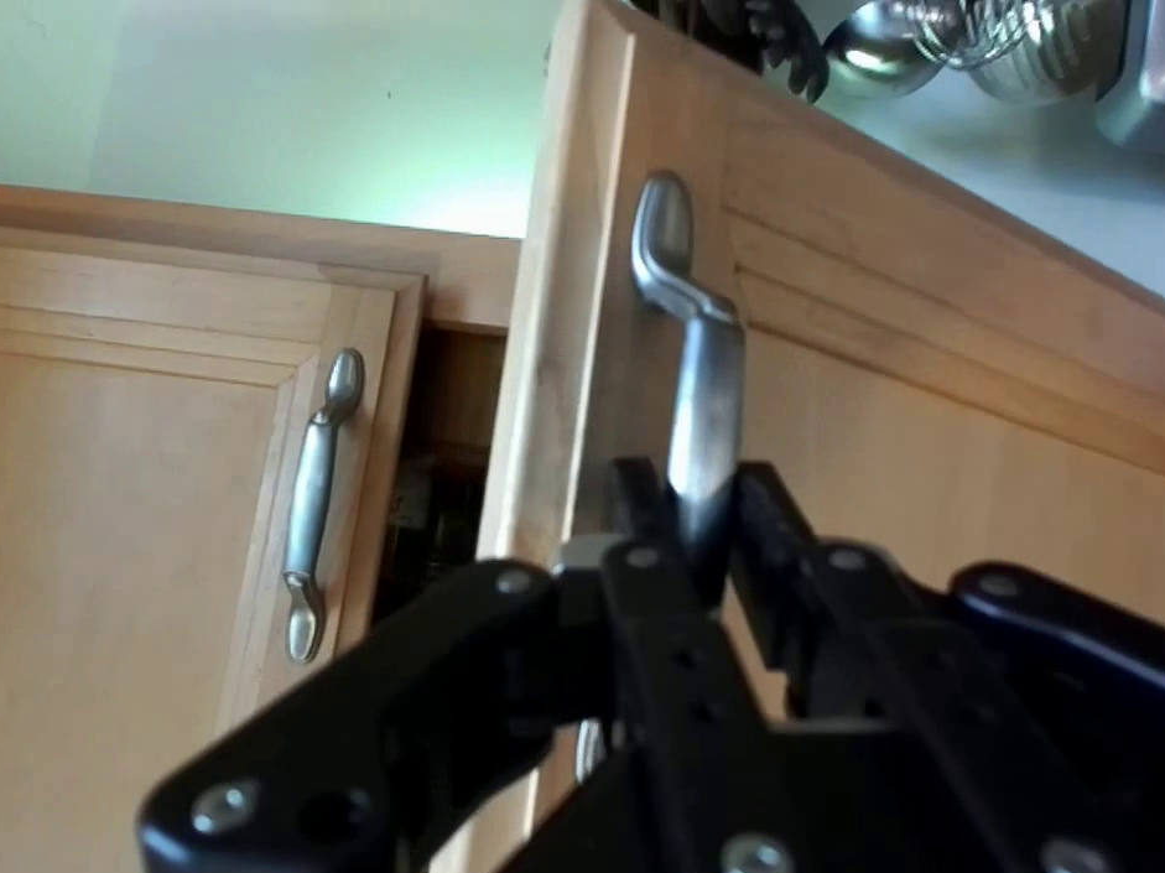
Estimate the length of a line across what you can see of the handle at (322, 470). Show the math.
Physical size ≈ 12.2 cm
Opposite edges: (291, 659), (342, 350)
Apparent size = √((342 - 291)² + (659 - 350)²) = 313 px
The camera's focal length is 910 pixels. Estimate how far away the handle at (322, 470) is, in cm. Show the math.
Depth = focal length · physical size / apparent size = 910 · 12.2 / 313 = 35.5 cm
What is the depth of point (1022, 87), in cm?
60.3
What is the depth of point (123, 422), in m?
0.375
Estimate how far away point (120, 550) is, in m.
0.365
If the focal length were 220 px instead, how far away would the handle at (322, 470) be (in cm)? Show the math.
Depth = focal length · physical size / apparent size = 220 · 12.2 / 313 = 8.6 cm
